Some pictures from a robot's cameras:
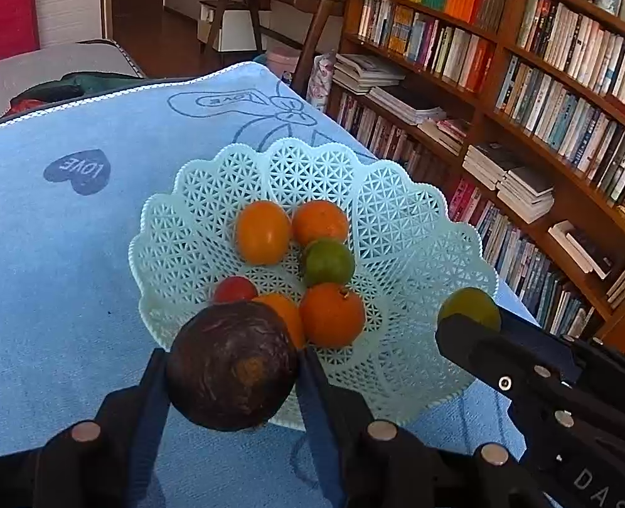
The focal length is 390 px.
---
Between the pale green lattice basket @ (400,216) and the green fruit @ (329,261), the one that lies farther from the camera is the pale green lattice basket.
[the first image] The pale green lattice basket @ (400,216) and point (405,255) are 31 mm apart.
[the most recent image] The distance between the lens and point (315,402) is 96 mm.
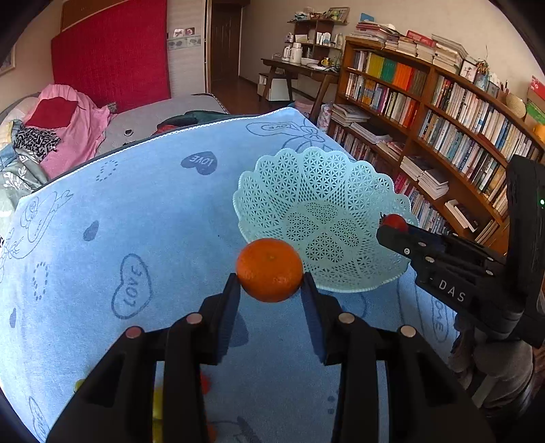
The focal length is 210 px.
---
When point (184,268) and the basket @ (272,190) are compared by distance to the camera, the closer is point (184,268).
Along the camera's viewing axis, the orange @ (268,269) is 108 mm out.
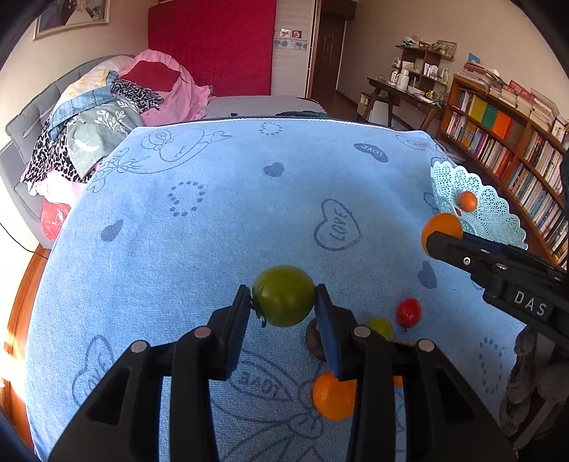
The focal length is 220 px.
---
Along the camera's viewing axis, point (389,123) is 2419 mm out.
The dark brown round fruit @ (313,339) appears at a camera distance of 150 mm.
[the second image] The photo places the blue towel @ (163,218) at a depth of 257 mm.
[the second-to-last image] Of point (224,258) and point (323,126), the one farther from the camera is point (323,126).
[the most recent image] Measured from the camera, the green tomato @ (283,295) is 109 mm away.
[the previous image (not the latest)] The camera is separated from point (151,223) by 250 mm.
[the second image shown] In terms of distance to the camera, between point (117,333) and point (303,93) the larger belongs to point (303,93).
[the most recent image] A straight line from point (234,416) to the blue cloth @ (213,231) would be 180 mm long.
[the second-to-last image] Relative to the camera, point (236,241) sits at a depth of 247 mm.
